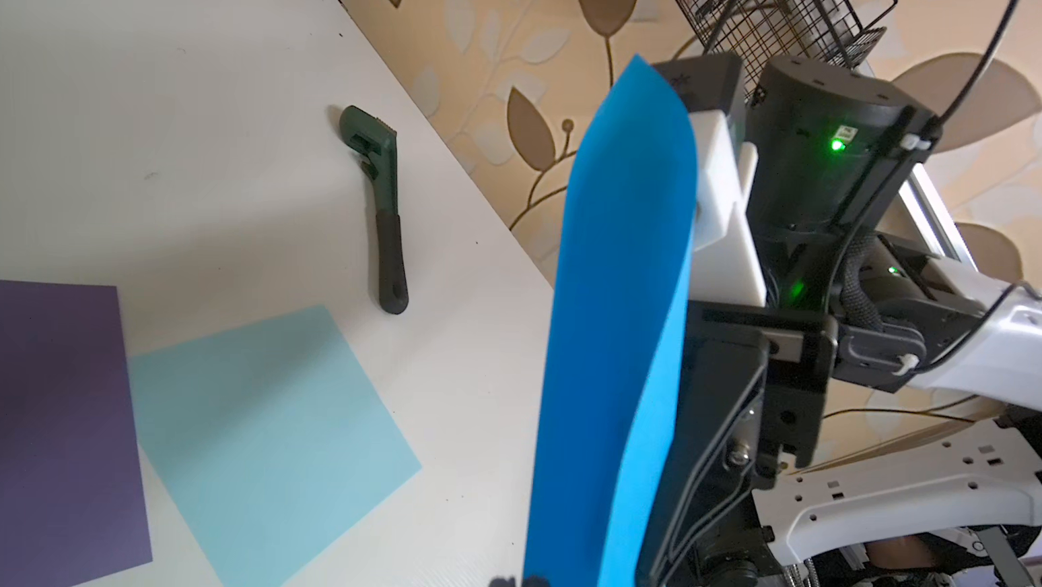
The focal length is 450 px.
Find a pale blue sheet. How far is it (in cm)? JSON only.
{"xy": [273, 445], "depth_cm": 28.4}
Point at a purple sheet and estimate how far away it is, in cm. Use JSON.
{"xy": [1, 434], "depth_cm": 20.3}
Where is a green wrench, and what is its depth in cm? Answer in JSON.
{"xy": [381, 207], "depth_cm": 44.2}
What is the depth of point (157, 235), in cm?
28.7
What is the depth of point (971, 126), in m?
0.50
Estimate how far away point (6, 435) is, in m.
0.20
